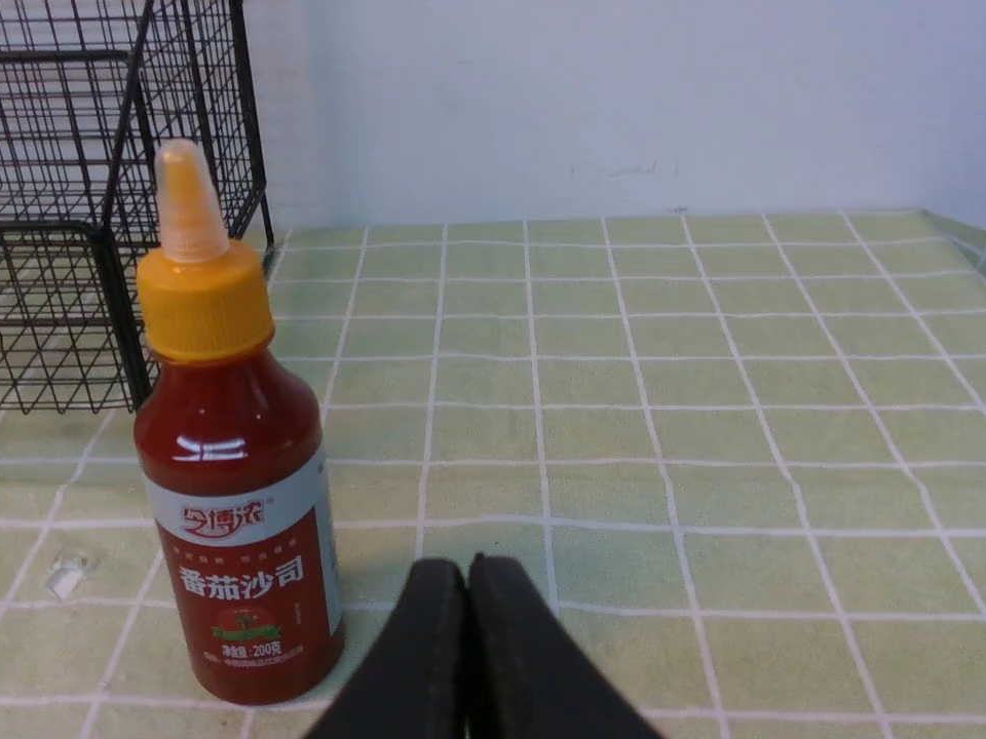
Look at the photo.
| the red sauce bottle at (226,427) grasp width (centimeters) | 5.0 |
